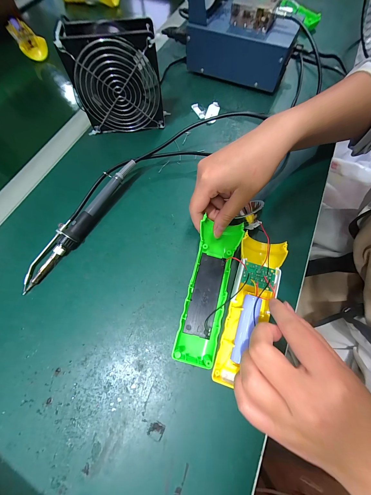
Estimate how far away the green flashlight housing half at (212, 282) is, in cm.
22.7
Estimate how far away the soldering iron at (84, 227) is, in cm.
26.2
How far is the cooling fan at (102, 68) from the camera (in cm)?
28.9
